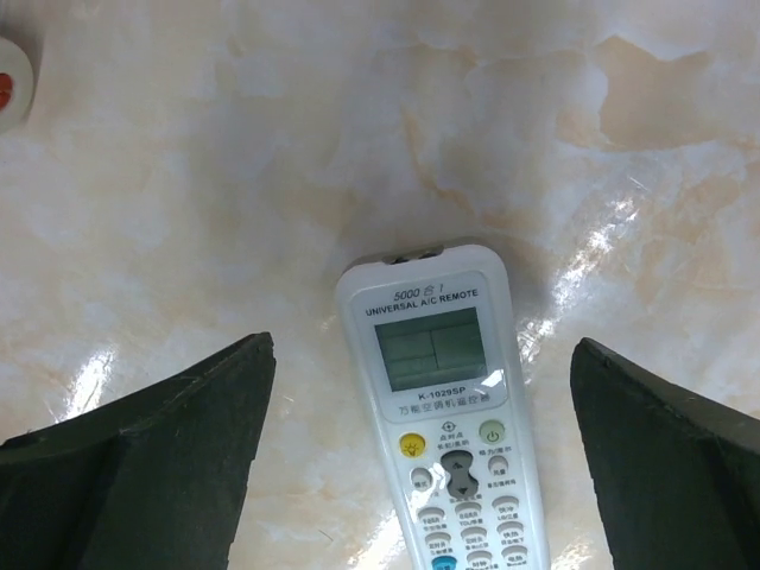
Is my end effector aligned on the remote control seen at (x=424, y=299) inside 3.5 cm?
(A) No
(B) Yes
(B)
